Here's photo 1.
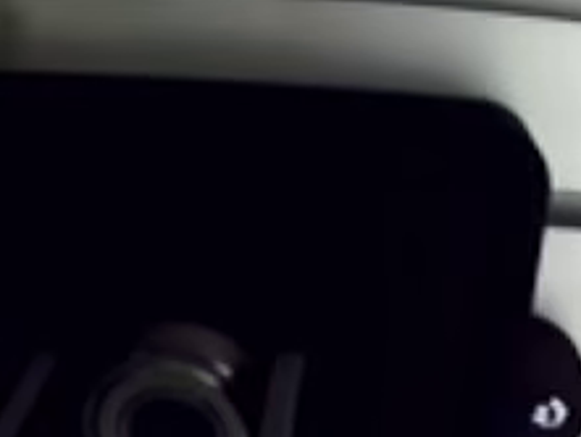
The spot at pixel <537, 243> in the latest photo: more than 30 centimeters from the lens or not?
no

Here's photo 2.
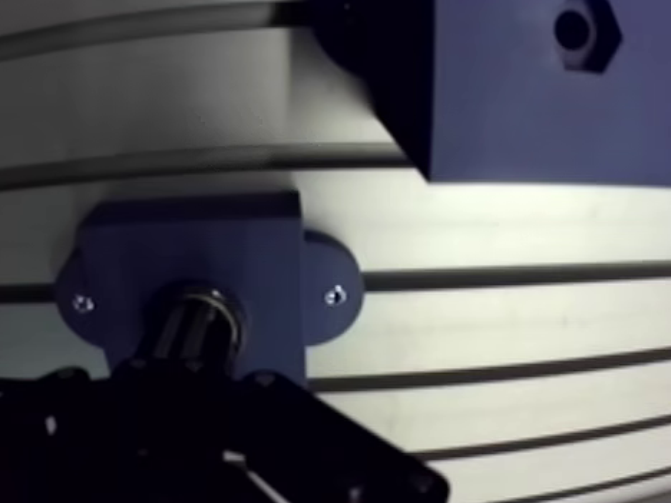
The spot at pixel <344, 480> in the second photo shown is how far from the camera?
The camera sees the spot at pixel <344, 480> in the second photo shown at a depth of 9.6 centimeters.

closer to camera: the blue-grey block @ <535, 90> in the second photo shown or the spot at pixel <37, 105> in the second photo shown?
Of the blue-grey block @ <535, 90> in the second photo shown and the spot at pixel <37, 105> in the second photo shown, the one in front from the camera's view is the blue-grey block @ <535, 90> in the second photo shown.

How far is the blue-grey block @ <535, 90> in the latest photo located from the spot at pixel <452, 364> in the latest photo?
The vector from the blue-grey block @ <535, 90> in the latest photo to the spot at pixel <452, 364> in the latest photo has a length of 14.5 centimeters.

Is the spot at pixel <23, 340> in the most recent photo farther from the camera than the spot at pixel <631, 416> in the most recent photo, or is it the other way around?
Of the spot at pixel <23, 340> in the most recent photo and the spot at pixel <631, 416> in the most recent photo, the one farther from the camera is the spot at pixel <631, 416> in the most recent photo.

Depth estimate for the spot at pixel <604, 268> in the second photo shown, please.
Looking through the camera, the spot at pixel <604, 268> in the second photo shown is about 22.6 centimeters away.

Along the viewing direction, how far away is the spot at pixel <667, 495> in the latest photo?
The range from the camera to the spot at pixel <667, 495> in the latest photo is 30.4 centimeters.

